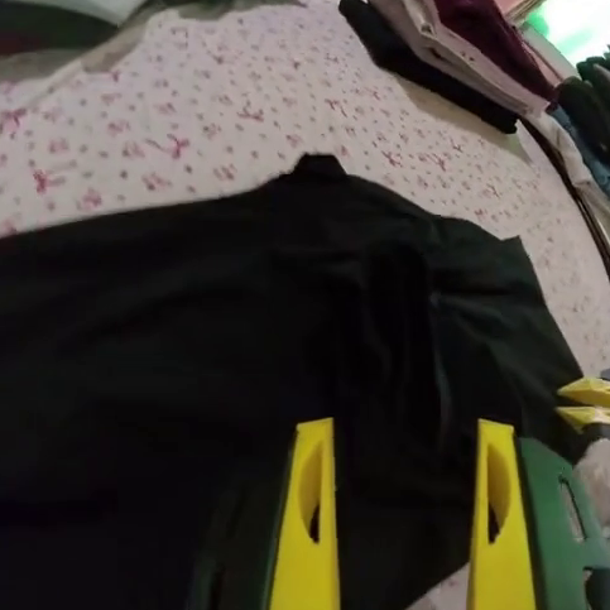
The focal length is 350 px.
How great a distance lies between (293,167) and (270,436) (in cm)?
22.6

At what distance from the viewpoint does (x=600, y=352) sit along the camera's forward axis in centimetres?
48.8

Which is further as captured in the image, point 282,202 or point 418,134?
point 418,134

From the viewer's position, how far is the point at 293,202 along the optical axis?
29.2cm

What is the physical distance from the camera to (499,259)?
1.283ft

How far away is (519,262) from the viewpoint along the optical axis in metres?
0.41

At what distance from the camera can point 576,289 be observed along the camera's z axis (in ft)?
1.79

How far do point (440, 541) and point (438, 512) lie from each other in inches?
0.84

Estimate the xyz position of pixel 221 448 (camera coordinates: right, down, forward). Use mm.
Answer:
(-50, 76, 189)

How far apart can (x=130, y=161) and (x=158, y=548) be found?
27.8 centimetres

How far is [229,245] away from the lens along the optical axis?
10.07 inches

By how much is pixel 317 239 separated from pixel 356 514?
201 mm

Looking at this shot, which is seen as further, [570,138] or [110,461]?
[570,138]

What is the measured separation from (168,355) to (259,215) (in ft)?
0.41

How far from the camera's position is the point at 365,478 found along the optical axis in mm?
201

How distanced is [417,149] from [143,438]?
0.48m

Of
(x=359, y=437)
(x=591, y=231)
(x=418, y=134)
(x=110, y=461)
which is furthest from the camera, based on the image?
(x=591, y=231)

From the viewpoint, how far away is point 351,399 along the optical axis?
22.7cm

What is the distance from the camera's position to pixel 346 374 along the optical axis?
0.772 feet

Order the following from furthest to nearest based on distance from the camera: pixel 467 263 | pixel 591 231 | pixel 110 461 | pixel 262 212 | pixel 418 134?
pixel 591 231
pixel 418 134
pixel 467 263
pixel 262 212
pixel 110 461

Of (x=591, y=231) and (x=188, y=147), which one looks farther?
(x=591, y=231)

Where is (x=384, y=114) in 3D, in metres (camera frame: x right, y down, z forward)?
(0.096, -0.284, 0.495)

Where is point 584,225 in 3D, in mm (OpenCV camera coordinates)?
(720, -278, 785)
